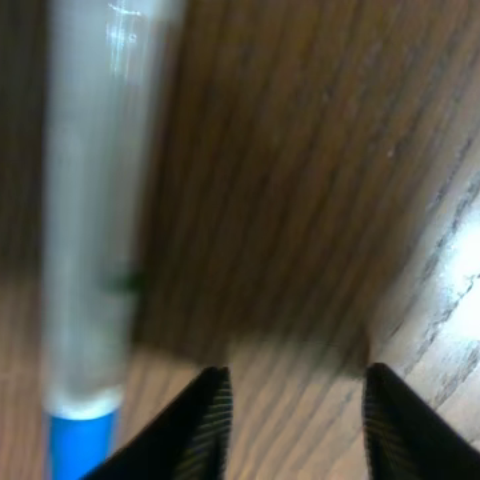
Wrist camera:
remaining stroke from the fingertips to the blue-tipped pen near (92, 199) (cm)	1.5
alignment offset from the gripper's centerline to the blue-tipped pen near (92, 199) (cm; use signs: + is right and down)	-4.3, -4.1
